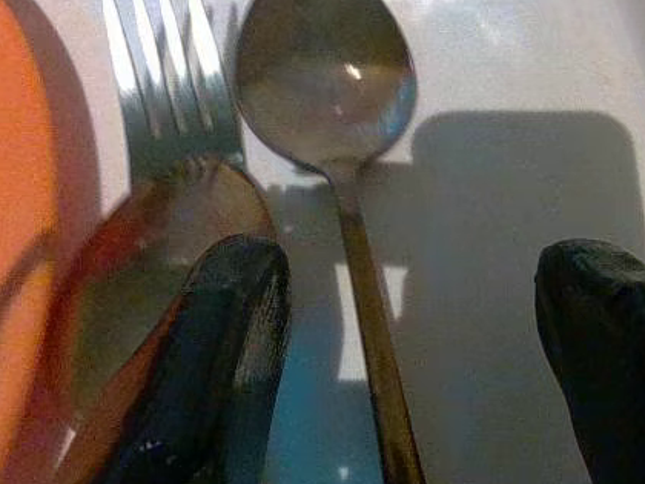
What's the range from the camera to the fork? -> 13.7 cm
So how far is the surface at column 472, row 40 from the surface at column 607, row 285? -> 8.0 cm
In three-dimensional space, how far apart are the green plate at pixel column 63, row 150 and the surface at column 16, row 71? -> I can't find the green plate in this picture.
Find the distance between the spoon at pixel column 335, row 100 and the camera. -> 12.9 cm
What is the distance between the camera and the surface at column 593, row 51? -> 13.3 cm
